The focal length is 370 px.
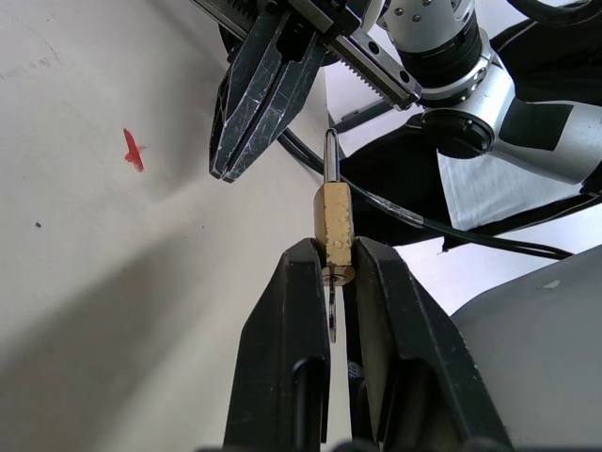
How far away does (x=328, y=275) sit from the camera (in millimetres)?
99

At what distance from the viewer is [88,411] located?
88mm

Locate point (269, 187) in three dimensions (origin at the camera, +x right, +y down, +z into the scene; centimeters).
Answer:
(-1.8, -2.1, 20.9)

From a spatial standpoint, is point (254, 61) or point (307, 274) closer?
point (307, 274)

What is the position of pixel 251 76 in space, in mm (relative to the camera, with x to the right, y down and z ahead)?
(-17, -52, 130)

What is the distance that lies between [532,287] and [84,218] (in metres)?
0.297

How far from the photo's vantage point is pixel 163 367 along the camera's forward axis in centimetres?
11.0

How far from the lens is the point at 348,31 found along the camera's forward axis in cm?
14.4

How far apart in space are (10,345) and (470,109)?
29.7 centimetres

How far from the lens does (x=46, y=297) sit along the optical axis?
89 millimetres

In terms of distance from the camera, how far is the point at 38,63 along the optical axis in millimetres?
109

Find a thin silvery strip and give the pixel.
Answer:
(332, 316)

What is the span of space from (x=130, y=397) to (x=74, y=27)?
4.76 inches

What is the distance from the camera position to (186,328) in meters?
0.124

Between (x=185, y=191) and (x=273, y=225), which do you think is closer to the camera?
(x=185, y=191)

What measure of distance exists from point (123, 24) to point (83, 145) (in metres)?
0.065

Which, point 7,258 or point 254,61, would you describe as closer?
point 7,258

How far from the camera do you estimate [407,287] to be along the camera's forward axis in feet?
0.237
